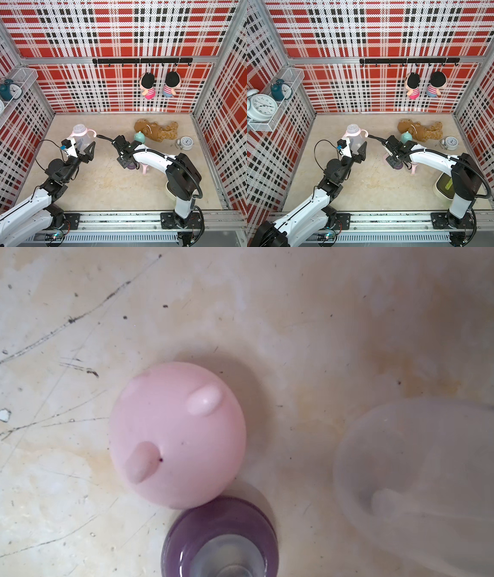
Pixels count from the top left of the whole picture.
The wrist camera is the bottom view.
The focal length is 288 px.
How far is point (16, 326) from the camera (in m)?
0.143
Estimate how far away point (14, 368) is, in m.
0.144
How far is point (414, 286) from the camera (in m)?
0.183
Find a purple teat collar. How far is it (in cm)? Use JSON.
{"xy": [183, 555], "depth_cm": 15.1}
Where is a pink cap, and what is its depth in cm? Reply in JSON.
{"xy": [174, 435], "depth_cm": 11.3}
